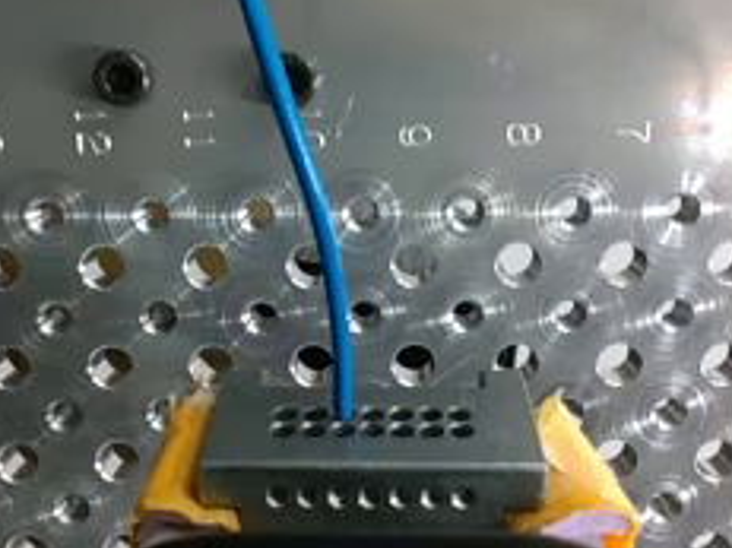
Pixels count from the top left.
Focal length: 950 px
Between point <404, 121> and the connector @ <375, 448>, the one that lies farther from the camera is point <404, 121>.
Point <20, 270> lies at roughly 18.4 cm from the camera.
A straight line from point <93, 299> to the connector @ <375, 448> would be 9.2 cm long.
